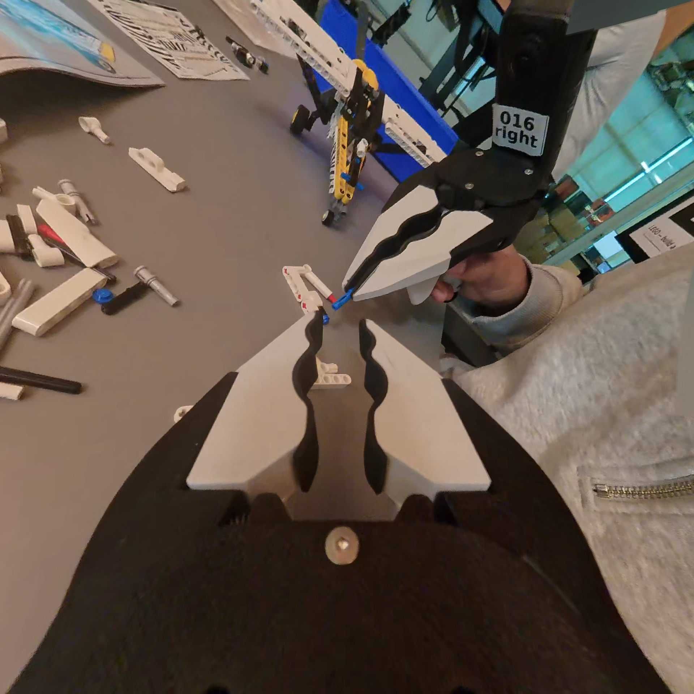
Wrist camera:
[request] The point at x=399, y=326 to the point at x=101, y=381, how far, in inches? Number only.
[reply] 9.0
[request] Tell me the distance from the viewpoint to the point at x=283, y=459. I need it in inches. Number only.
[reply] 2.7
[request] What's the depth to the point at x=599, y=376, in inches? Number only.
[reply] 8.1
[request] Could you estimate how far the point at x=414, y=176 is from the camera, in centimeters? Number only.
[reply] 21.9
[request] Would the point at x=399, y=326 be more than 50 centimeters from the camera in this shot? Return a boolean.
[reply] false
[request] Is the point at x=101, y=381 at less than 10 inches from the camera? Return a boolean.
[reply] true
